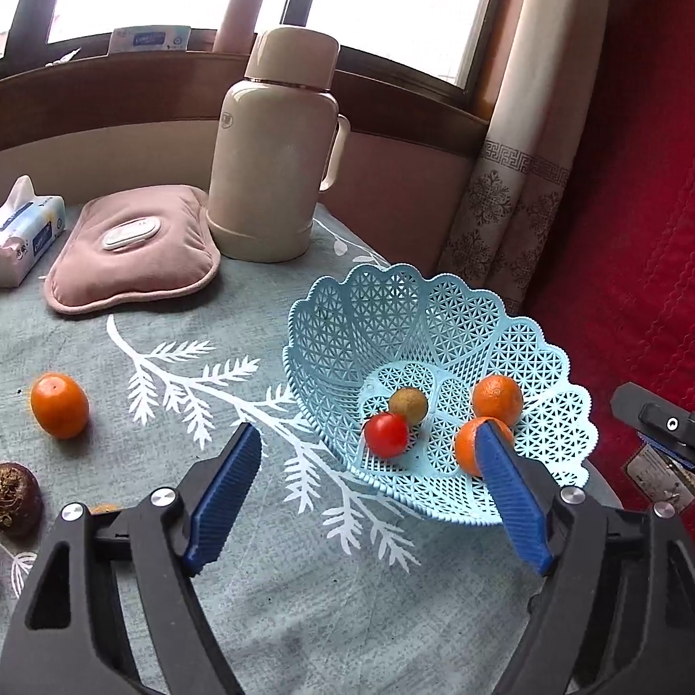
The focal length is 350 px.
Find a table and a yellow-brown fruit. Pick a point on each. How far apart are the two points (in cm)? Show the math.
Table: pixel (287, 611), depth ~ 12.1 cm
Yellow-brown fruit: pixel (408, 406), depth ~ 21.8 cm
Offset across the image ~ 10.5 cm
Depth offset = 21.8 - 12.1 = 9.7 cm
Straight-line distance = sqrt(offset across the image**2 + depth offset**2) = sqrt(10.5**2 + 9.7**2) = 14.3 cm
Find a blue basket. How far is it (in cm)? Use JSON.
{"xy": [349, 323], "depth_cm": 26.0}
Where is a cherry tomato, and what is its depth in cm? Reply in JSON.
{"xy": [386, 434], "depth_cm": 19.3}
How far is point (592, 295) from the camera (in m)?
0.819
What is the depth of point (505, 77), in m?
0.638
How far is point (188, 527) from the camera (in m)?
0.062
